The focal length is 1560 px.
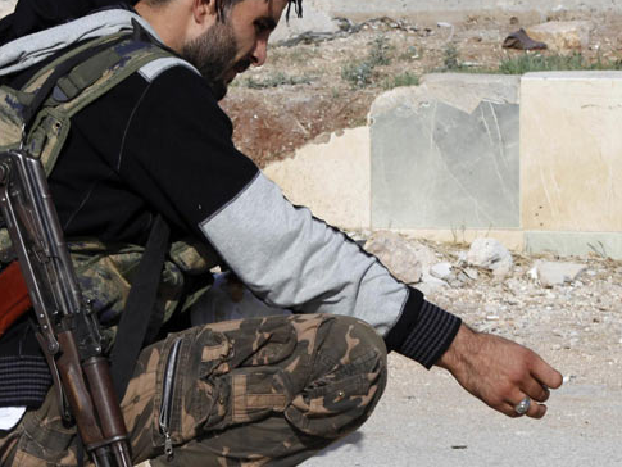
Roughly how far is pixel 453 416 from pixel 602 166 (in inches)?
68.4

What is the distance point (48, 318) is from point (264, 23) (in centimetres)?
81

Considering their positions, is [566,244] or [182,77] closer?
[182,77]

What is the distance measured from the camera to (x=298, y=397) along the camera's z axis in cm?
308

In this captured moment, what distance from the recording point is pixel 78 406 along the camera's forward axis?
296 centimetres

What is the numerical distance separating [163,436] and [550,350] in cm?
262

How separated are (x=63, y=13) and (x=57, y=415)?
0.84m

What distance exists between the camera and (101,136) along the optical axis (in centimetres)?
301

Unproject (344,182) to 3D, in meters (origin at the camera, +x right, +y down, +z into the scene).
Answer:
(0.14, -0.21, 6.46)

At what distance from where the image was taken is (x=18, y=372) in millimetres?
3057

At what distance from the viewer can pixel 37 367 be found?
306 cm

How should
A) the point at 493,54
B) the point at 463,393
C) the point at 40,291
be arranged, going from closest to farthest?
1. the point at 40,291
2. the point at 463,393
3. the point at 493,54

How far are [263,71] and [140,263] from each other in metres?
4.42

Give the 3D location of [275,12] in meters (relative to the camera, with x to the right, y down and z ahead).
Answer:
(-0.08, -0.47, 3.32)

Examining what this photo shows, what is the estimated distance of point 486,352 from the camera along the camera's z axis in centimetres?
304

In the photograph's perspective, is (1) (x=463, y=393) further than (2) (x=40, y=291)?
Yes

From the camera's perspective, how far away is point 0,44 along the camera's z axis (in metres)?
3.28

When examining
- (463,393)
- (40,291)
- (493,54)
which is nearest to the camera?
(40,291)

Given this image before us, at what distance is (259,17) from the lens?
330cm

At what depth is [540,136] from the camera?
6.24 metres

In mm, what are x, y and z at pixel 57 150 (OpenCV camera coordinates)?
(-486, -158, 3019)

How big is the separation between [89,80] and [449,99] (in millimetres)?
3443

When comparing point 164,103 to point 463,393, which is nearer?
point 164,103
